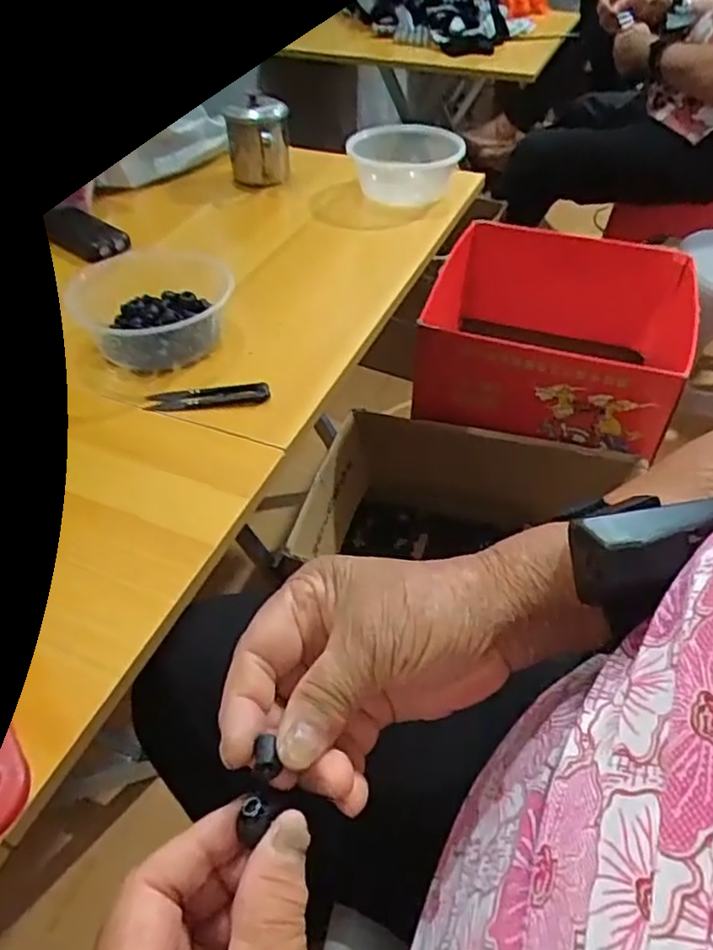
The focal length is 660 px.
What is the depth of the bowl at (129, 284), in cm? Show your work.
Edges: (64, 297), (231, 297)
Actual size ≈ 15.4 cm
Size in pixels = 231 - 64 = 167 px
Distance = focal length * actual size / size in pixels = 660 * 15.4 / 167 = 60.9 cm
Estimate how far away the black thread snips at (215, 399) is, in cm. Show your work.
Edges: (145, 404), (270, 393)
Actual size ≈ 10.4 cm
Size in pixels = sqrt((270 - 145)^2 + (404 - 393)^2) = 125 px
Distance = focal length * actual size / size in pixels = 660 * 10.4 / 125 = 54.9 cm
